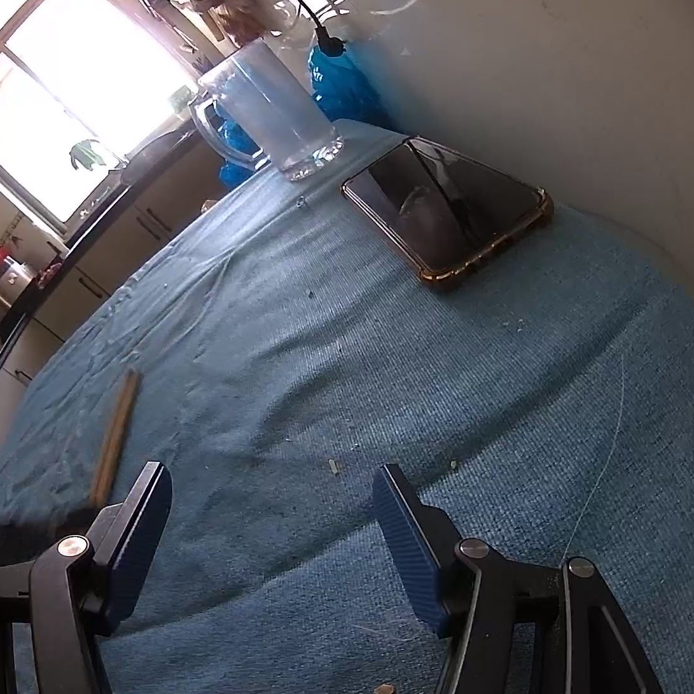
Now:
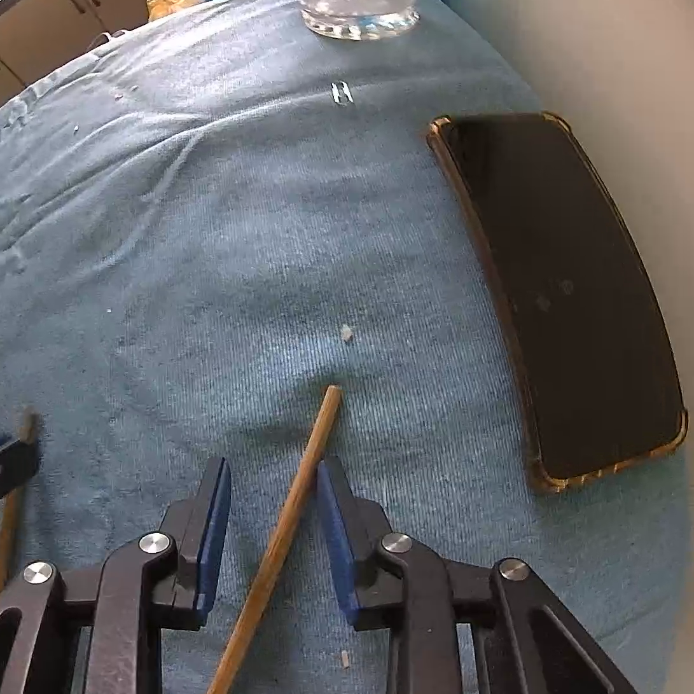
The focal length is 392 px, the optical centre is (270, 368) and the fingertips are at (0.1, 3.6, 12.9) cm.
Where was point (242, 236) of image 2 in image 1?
[257, 284]
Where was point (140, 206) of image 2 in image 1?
[205, 299]
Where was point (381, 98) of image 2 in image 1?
[322, 192]
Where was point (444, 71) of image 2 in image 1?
[356, 160]
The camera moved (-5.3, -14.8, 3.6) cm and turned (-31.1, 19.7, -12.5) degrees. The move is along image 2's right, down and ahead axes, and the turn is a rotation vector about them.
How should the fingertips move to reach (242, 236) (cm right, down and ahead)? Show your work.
Same point in image 1: (257, 284)
Lens distortion: small
Corrected for the turn = (257, 284) rotated by (31.1, -19.7, 12.5) degrees = (140, -42)
Shift in y = -42 - 236 = -278 px
Pixels from centre = -42 - 368 = -410 px
Depth = (focal length · move down - pixels from centre · move ahead) / shift = (392 · (-14.8) - (-410) · 3.6) / (-278) = (-5801.6 - (-1476)) / (-278) = -4325.6 / (-278) = 15.6 cm
Right of the camera ≈ -1.1 cm
Down from the camera ≈ -5.4 cm
From the fingertips = (right, down, depth) - fingertips = (-1.1, -5.4, 15.6) - (0.1, 3.6, 12.9) = (-1.2, -9.0, 2.7) cm
Is that point where the fingertips would close? no
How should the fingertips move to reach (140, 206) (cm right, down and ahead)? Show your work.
Same point in image 1: (205, 299)
Lens distortion: significant, but it mostly cancels in the depth
Corrected for the turn = (205, 299) rotated by (31.1, -19.7, 12.5) degrees = (54, -52)
Shift in y = -52 - 206 = -258 px
Pixels from centre = -52 - 368 = -420 px
Depth = (focal length · move down - pixels from centre · move ahead) / shift = (392 · (-14.8) - (-420) · 3.6) / (-258) = (-5801.6 - (-1512)) / (-258) = -4289.6 / (-258) = 16.6 cm
Right of the camera ≈ -6.1 cm
Down from the camera ≈ -7.6 cm
From the fingertips = (right, down, depth) - fingertips = (-6.1, -7.6, 16.6) - (0.1, 3.6, 12.9) = (-6.2, -11.2, 3.7) cm
Is that point where the fingertips would close? no
